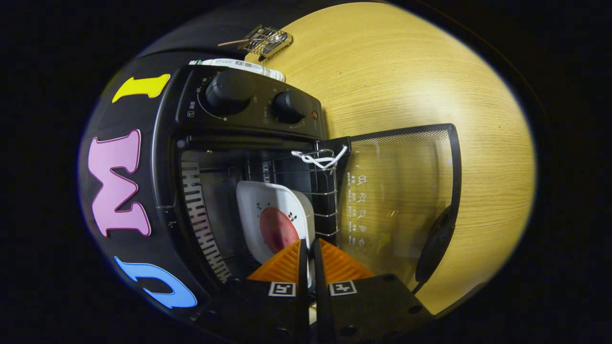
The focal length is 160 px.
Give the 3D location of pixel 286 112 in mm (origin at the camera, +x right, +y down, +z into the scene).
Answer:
(-21, -67, 129)

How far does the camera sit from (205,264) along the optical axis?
81mm

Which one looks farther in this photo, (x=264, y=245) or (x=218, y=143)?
(x=264, y=245)

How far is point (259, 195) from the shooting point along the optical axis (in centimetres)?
19.5

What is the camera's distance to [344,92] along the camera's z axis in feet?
0.60

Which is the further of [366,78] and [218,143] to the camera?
[366,78]

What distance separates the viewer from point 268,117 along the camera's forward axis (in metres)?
0.12

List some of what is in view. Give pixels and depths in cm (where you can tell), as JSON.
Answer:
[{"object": "black toaster oven", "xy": [239, 109], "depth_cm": 9.7}, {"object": "small wire basket", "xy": [265, 40]}, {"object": "white square plate", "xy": [258, 205], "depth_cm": 20.0}, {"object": "wire rack", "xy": [320, 191]}, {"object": "glass door", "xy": [406, 191]}, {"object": "reddish food", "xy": [278, 230], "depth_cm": 18.1}]

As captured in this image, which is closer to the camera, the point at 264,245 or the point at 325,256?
the point at 325,256

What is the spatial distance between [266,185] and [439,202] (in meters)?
0.20

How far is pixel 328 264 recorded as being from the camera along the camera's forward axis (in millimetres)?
96

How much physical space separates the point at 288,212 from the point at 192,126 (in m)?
0.13

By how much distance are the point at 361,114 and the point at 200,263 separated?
24.0 centimetres

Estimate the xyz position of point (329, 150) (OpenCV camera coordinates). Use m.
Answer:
(0.020, -0.033, 0.160)

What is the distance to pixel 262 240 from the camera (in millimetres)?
211

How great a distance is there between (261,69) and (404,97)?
239 millimetres

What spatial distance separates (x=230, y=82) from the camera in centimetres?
7.8

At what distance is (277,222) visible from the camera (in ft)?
0.59
